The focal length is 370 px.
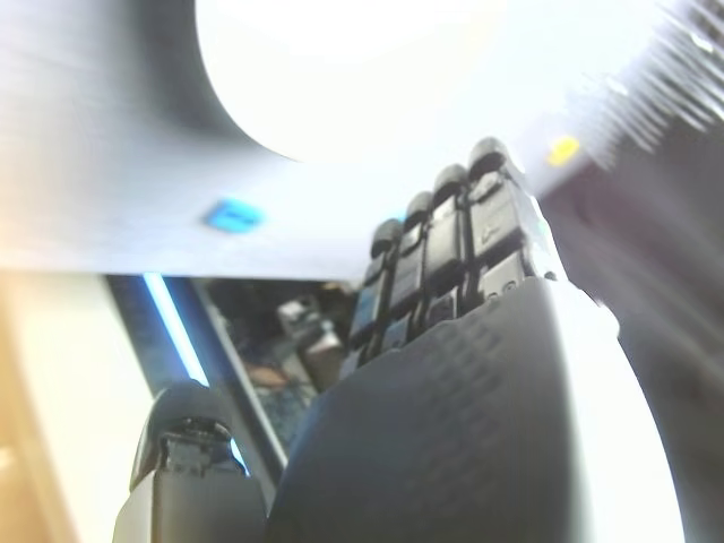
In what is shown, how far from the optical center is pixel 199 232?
31.1 centimetres

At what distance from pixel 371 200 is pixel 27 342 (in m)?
0.433

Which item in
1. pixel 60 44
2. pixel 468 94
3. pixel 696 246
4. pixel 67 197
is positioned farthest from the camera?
pixel 696 246

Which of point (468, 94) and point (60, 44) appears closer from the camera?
point (60, 44)

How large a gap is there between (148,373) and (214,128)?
38.6 cm

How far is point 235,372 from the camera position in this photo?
0.582m

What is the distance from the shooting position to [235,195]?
296 millimetres

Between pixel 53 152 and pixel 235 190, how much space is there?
11.7cm

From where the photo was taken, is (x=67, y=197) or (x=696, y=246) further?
(x=696, y=246)

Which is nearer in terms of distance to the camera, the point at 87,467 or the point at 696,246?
the point at 87,467

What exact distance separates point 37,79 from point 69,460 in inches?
16.50

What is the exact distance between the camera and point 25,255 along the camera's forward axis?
230 mm

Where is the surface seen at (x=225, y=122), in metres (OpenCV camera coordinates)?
(-0.102, -0.105, 0.235)

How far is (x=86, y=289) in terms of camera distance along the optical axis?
48.7 centimetres

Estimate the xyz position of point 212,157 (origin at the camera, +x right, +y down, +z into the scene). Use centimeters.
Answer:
(-11.9, -8.9, 25.3)

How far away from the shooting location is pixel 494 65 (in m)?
0.338

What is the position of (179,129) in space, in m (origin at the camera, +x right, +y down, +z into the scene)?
(-0.124, -0.095, 0.221)

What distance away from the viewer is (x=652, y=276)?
2.376 feet

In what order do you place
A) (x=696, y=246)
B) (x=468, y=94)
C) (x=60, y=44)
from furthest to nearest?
(x=696, y=246), (x=468, y=94), (x=60, y=44)

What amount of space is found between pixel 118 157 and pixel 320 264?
0.295 m

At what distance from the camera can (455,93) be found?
13.49 inches

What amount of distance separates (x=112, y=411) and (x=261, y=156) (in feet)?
1.229

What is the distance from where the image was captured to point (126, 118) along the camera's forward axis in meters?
0.197
